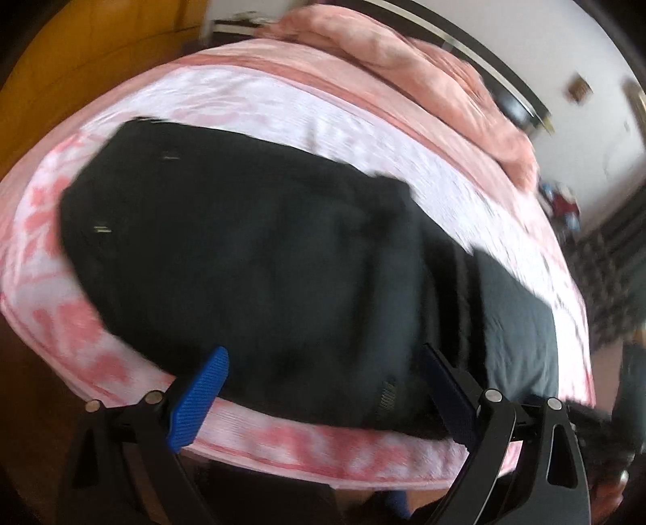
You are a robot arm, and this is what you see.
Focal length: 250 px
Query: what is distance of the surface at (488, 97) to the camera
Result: 99.9 centimetres
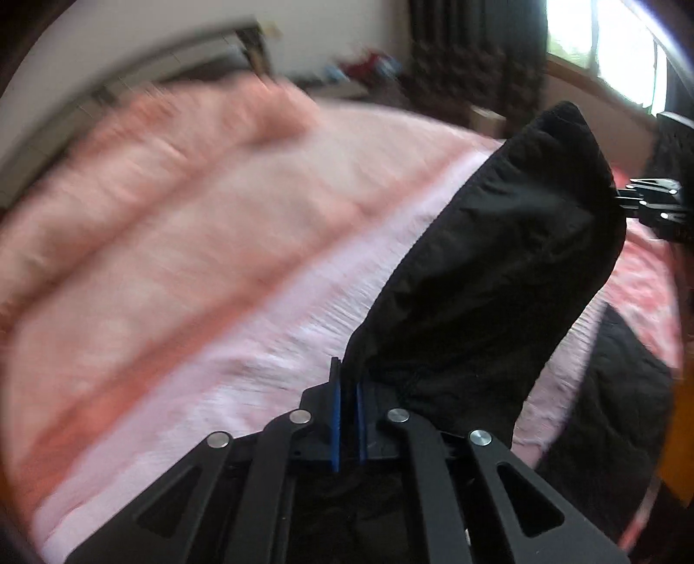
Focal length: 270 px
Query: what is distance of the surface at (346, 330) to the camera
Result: 26.3 centimetres
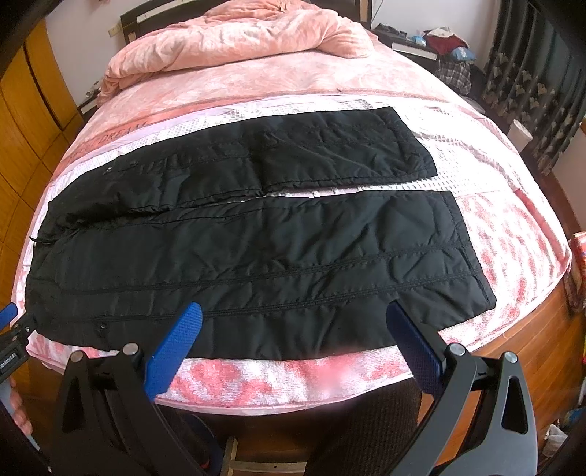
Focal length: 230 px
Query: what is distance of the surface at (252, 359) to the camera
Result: 21.7 centimetres
